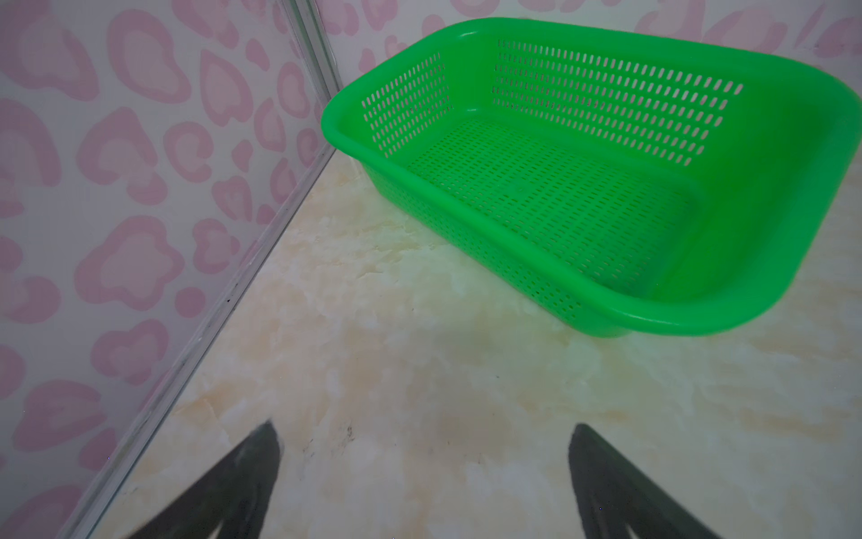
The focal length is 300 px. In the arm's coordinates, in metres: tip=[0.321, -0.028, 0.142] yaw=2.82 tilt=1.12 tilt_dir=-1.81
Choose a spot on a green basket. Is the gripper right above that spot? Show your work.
Green basket: pixel (630, 167)
Spot straight below the gripper: (450, 481)
Gap right in the image ≈ 0.210 m
Gap up in the image ≈ 0.253 m
Image right, in the arm's axes = (cos(yaw), sin(yaw)) = (cos(2.82), sin(2.82)) = (-0.949, 0.316)
Image up, in the arm's axes = (-sin(yaw), cos(yaw)) = (-0.316, -0.949)
Move = gap right × image right + gap up × image up = 0.210 × (-0.949, 0.316) + 0.253 × (-0.316, -0.949) = (-0.279, -0.174) m
New position = tip + move = (0.321, -0.028) + (-0.279, -0.174) = (0.042, -0.202) m
Length of the move = √((-0.279)² + (-0.174)²) = 0.329 m
Lined up (within 0.02 m)? 0.329 ≥ 0.02, so no
